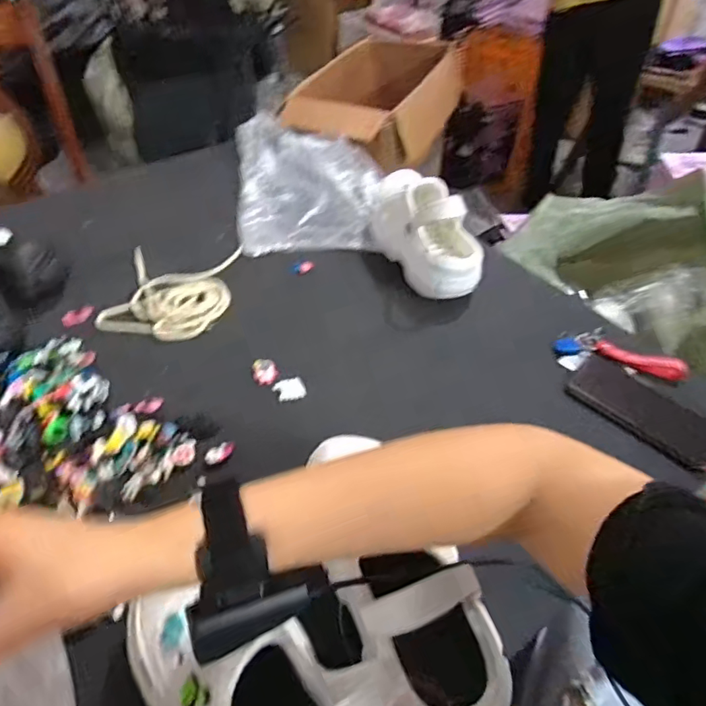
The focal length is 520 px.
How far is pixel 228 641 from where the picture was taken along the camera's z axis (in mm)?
292

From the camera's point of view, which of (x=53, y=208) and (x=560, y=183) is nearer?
(x=53, y=208)

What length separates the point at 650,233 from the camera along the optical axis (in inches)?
35.37

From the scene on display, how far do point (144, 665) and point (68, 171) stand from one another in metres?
1.44

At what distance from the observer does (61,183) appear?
1430 mm

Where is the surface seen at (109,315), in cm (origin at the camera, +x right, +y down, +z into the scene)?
(-33.3, -5.0, 70.1)

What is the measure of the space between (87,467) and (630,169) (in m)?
2.47

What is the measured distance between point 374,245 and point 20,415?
527 millimetres

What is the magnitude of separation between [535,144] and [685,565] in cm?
234.8

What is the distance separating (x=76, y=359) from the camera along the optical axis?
2.071ft

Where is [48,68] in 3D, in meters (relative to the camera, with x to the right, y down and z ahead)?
(-0.754, -0.702, 1.288)

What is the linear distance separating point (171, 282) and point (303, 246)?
208mm

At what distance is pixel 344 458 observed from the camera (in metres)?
0.29

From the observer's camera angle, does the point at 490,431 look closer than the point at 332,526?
No

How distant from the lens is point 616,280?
0.96m

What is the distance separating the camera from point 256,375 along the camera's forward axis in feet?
2.05

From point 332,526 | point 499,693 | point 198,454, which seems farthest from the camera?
point 198,454

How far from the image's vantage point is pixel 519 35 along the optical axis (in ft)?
6.82

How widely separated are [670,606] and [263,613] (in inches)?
8.53

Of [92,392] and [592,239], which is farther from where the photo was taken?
[592,239]

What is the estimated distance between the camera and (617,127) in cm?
235.8

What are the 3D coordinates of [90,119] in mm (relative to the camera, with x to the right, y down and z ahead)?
(-1234, -1091, 2436)

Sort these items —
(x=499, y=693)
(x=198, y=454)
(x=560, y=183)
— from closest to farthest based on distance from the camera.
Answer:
(x=499, y=693)
(x=198, y=454)
(x=560, y=183)
